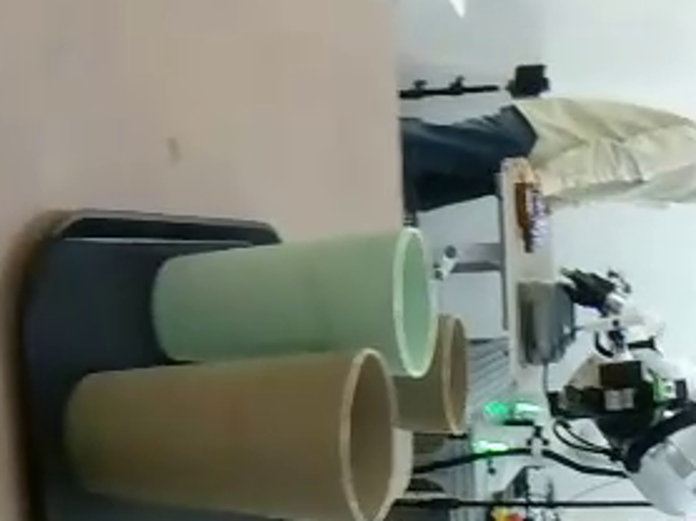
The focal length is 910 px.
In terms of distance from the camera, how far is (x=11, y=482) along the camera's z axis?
1.324 feet

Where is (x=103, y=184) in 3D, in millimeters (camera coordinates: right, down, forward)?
(-137, -44, 499)

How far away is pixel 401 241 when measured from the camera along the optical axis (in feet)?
1.620

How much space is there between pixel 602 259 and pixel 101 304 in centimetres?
310.3

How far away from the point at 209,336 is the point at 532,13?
3.098 meters

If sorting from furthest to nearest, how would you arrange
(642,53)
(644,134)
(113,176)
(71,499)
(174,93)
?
1. (642,53)
2. (644,134)
3. (174,93)
4. (113,176)
5. (71,499)

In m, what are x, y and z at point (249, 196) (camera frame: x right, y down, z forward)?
(-0.076, -0.050, 0.696)

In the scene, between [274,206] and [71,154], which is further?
[274,206]

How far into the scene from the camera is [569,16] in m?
3.317

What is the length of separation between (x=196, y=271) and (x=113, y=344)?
0.214ft

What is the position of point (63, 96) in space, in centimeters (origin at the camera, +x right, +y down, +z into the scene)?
(-15.0, -8.8, 45.9)

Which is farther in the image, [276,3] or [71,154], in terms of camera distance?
[276,3]

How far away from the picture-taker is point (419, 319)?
0.540 meters

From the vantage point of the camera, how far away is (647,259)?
10.947ft

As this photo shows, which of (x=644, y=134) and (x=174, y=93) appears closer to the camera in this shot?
(x=174, y=93)

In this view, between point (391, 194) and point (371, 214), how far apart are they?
8.9 centimetres

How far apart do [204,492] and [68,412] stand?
8.6 centimetres

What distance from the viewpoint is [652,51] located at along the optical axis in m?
3.253

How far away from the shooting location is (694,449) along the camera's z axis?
0.984 metres

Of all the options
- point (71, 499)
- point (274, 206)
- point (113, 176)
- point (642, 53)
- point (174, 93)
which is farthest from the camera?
point (642, 53)

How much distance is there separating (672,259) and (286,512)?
3170 mm

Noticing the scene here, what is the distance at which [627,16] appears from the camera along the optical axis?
326.6 centimetres

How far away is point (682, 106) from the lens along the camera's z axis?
127.47 inches
